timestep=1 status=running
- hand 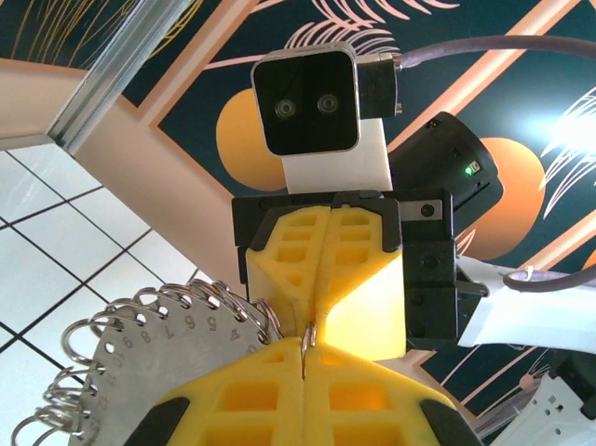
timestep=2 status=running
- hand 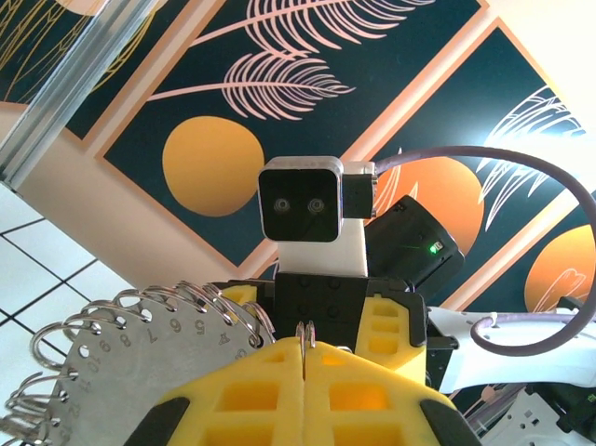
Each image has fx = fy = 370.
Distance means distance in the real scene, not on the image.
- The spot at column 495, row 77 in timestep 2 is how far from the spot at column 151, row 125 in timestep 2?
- 59.5 cm.
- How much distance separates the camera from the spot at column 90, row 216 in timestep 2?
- 65.7 cm.
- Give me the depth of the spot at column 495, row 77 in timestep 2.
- 62.3 cm.
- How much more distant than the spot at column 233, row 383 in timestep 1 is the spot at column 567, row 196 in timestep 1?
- 58.0 cm.
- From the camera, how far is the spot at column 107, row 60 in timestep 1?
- 57.3 cm.
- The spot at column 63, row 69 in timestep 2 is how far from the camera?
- 56.9 cm.
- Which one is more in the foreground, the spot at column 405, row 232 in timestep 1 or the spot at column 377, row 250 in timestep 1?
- The spot at column 377, row 250 in timestep 1.
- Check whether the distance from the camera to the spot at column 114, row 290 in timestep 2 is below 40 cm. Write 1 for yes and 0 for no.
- 0
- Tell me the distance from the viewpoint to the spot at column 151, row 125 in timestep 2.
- 62.9 cm.
